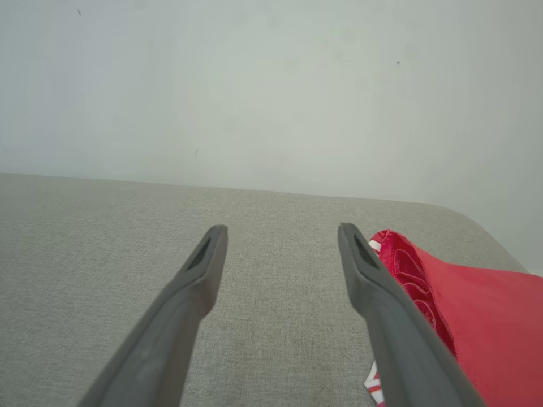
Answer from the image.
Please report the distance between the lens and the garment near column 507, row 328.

Approximately 17.7 cm.

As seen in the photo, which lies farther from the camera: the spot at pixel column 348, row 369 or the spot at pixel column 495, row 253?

The spot at pixel column 495, row 253.

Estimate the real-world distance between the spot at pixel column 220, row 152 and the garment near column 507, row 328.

Approximately 53.8 cm.

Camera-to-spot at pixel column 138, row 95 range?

Approximately 56.0 cm.

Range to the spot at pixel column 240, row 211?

Approximately 37.6 cm.

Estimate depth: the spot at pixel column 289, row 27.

Approximately 49.2 cm.

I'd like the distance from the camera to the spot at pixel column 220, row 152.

Approximately 59.8 cm.

